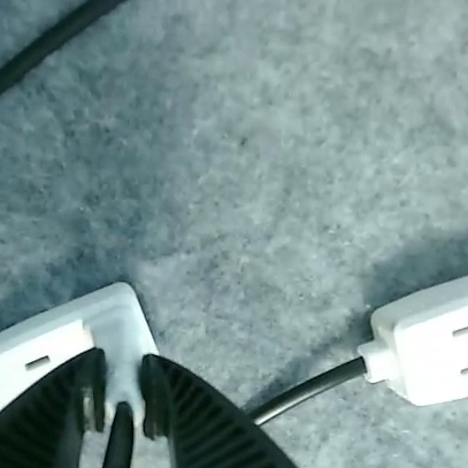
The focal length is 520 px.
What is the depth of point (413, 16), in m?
0.121
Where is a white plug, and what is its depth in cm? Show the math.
Pixel: (444, 345)
Endpoints: (431, 288), (464, 397)
Size in pixels = sqrt((464 - 431)**2 + (397 - 288)**2) = 114 px
Real size ~ 2.8 cm
Distance from the camera = focal length * real size / size in pixels = 520 * 2.8 / 114 = 12.8 cm
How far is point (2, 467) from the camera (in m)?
0.089
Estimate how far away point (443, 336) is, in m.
0.126
